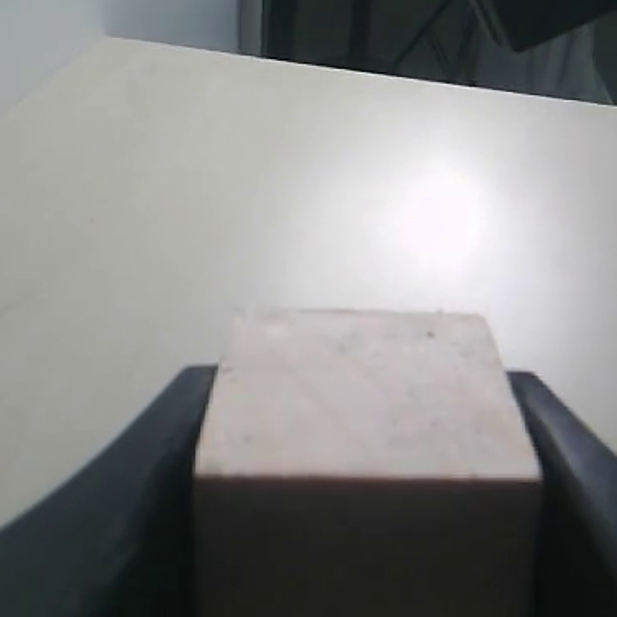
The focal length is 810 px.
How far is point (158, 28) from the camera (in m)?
1.048
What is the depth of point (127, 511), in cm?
7.6
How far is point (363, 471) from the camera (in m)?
0.086
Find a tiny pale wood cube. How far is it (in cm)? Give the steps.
Location: (366, 491)
Edge pixels: (196, 477), (539, 477)
Span in pixels = 539 - 196 = 343 px
True span ≈ 3.6 cm
Depth = focal length × true span / span in pixels = 810 × 3.6 / 343 = 8.5 cm
